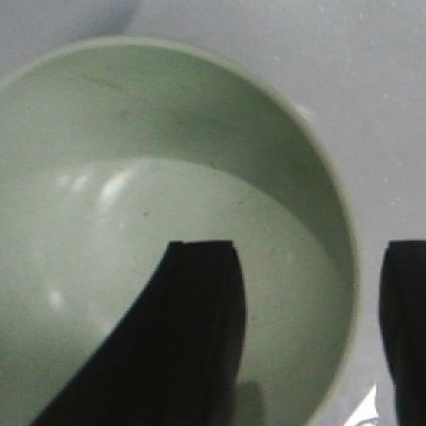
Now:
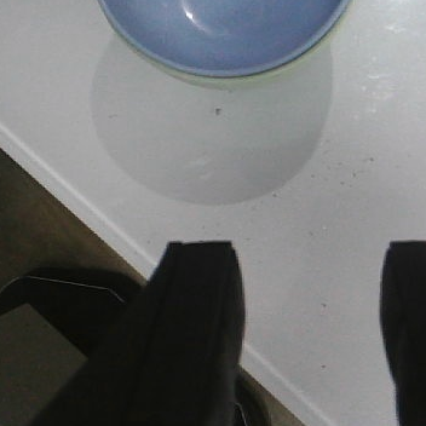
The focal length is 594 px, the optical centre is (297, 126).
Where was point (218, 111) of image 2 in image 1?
hidden
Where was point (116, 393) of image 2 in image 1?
on the gripper
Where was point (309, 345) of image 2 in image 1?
out of view
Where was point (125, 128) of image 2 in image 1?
out of view
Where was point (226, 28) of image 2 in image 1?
hidden
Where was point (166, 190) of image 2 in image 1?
out of view
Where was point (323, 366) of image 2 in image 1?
out of view
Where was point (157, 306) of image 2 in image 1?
on the gripper
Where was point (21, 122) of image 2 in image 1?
out of view
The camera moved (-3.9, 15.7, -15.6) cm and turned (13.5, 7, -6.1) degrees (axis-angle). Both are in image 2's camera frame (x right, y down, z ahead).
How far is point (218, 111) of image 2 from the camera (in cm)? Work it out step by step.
Same point in image 1: hidden, so can't triangulate
Estimated depth ≈ 34.2 cm
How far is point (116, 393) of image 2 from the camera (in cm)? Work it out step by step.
Same point in image 1: it moves with the camera, so can't triangulate
Estimated depth ≈ 7.8 cm
